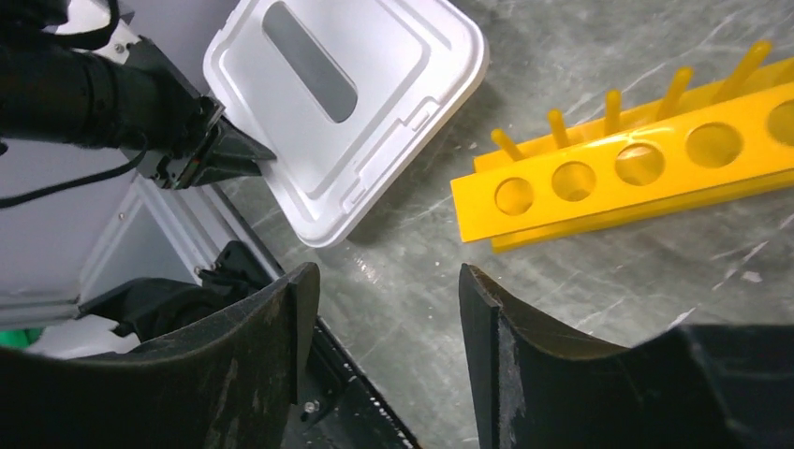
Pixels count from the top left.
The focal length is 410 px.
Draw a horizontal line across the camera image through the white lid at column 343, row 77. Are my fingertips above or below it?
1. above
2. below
2
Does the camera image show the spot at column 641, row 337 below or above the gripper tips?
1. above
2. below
2
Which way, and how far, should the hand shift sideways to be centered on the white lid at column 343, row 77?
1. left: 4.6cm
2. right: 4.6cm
1
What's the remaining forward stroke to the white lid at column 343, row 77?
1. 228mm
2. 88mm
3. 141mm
1
